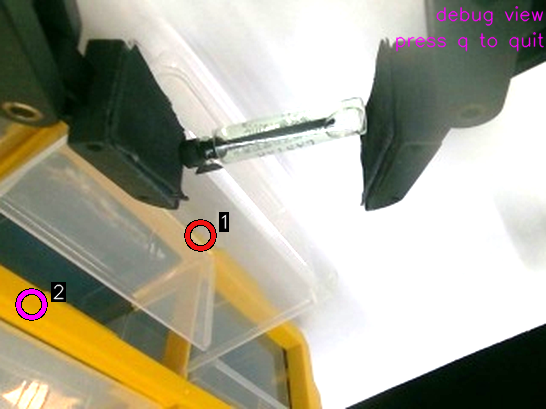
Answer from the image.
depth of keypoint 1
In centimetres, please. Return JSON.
{"result_cm": 27.2}
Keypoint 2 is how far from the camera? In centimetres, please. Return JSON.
{"result_cm": 14.5}
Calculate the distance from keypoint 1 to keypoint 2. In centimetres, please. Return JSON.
{"result_cm": 13.3}
